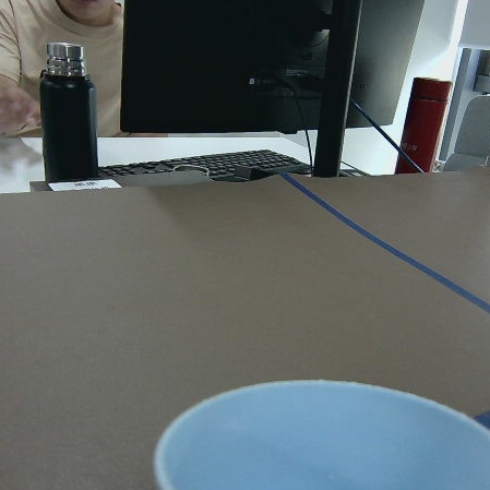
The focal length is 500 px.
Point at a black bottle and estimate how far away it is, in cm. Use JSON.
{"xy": [67, 91], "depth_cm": 63.4}
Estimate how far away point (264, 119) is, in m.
0.732
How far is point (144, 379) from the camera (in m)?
0.255
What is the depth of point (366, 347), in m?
0.303
